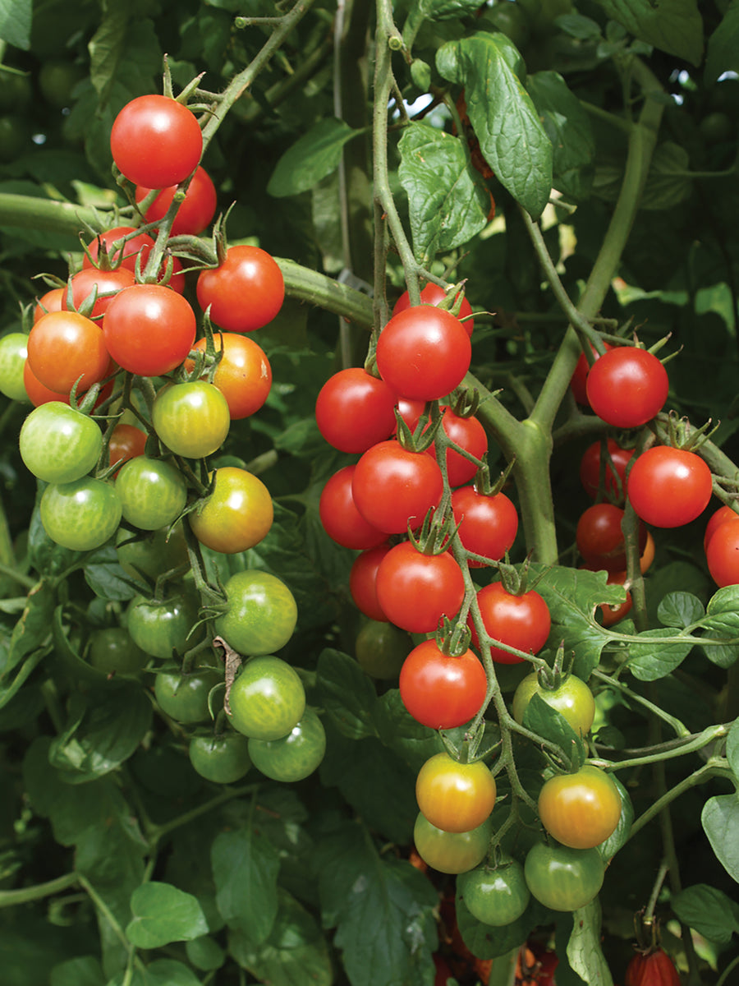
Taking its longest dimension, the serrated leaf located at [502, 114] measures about 2.6 inches.
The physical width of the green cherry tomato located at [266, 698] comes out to 1.0 inches.
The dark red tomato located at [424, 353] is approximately 1.1 inches in width.
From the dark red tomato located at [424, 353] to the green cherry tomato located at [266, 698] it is 4.6 inches.
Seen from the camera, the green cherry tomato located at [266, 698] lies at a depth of 13.6 inches.
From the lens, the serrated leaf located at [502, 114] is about 15.3 inches away.
